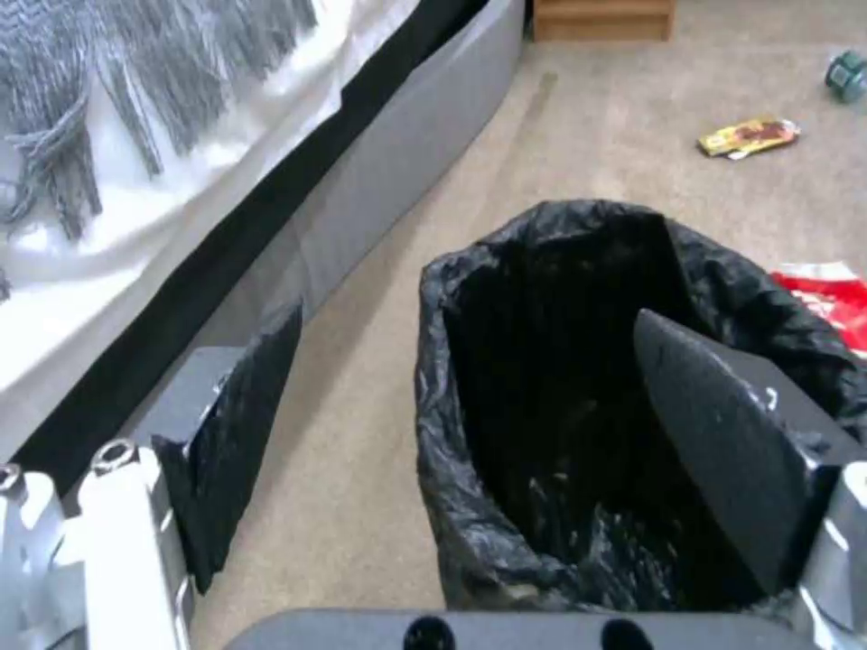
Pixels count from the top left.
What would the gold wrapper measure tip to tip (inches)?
7.1 in

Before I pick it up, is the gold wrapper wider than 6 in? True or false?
false

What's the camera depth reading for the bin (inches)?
16.7 in

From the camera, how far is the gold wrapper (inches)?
34.9 in

